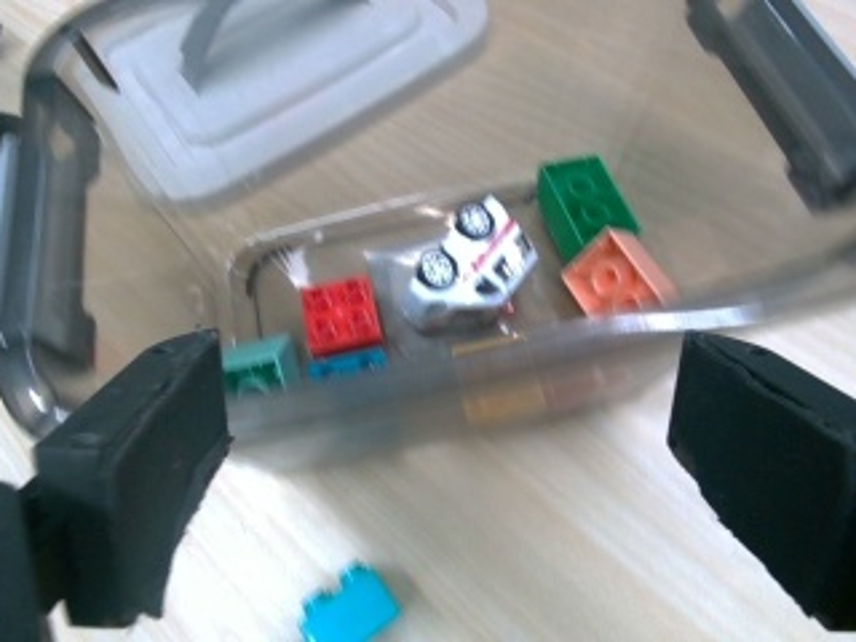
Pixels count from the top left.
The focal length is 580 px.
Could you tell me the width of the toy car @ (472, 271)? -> Looks like 3.8 cm.
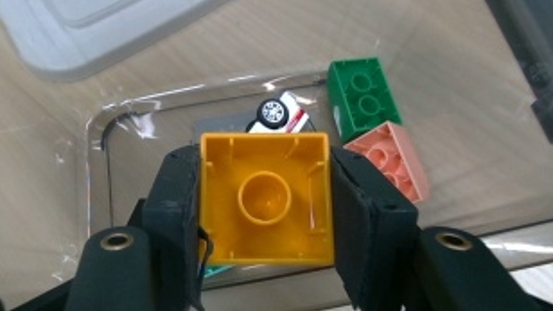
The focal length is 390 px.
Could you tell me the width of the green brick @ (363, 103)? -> Looks like 3.5 cm.
